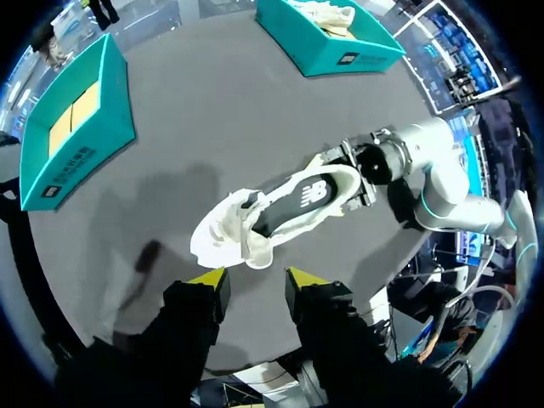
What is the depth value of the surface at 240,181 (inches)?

12.9 in.

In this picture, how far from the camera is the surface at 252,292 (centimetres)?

32.9 cm.

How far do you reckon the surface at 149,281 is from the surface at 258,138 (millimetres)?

369 mm.

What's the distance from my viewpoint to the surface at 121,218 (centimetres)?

28.1 cm.

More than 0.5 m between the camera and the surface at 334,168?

Nope.

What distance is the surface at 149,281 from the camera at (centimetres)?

28.9 cm.

